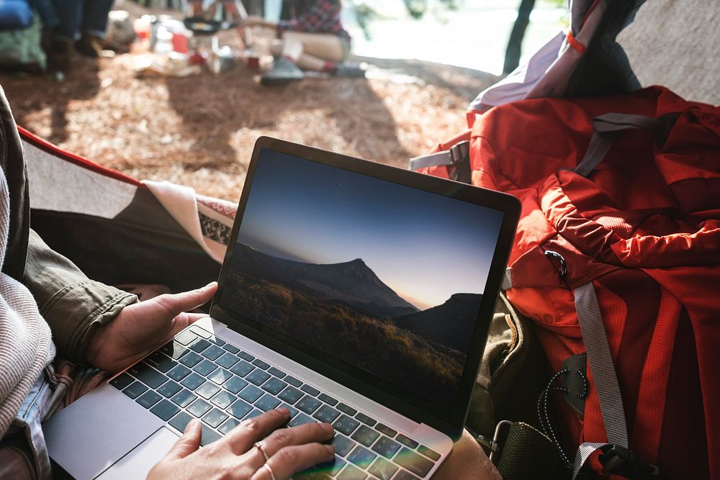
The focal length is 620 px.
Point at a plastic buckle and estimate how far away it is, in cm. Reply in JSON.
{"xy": [497, 437], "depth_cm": 66.3}
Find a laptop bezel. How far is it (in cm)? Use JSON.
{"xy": [353, 372], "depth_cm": 61.5}
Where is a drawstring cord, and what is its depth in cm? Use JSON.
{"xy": [546, 414], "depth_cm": 69.4}
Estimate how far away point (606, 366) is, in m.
0.65
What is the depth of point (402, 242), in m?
0.61
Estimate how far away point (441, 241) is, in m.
0.59
